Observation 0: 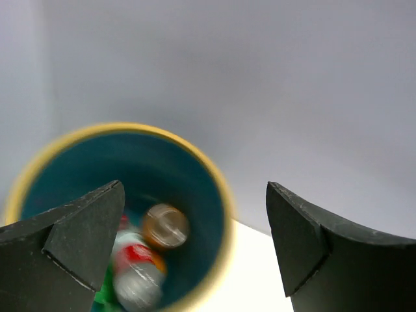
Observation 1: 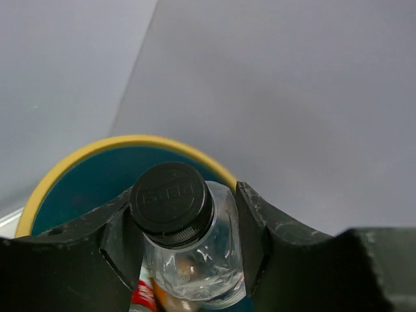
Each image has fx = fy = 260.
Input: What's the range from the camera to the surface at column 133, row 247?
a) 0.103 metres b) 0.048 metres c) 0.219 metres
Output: a) 0.103 metres
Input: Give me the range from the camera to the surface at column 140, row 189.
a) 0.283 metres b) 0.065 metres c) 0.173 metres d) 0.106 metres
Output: d) 0.106 metres
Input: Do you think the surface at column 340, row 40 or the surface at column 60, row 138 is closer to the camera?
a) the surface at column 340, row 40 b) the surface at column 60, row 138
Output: a) the surface at column 340, row 40
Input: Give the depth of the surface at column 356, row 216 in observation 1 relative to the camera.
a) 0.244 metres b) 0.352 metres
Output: b) 0.352 metres
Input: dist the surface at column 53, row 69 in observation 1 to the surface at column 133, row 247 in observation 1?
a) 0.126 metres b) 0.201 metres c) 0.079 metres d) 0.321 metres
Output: d) 0.321 metres
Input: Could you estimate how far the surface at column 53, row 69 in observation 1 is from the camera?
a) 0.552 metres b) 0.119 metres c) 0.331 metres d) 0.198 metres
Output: c) 0.331 metres
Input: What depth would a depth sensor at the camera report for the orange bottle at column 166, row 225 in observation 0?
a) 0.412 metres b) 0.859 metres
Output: a) 0.412 metres
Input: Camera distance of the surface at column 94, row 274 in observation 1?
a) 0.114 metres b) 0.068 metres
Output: b) 0.068 metres
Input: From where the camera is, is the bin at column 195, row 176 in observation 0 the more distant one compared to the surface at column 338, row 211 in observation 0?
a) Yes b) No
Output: b) No
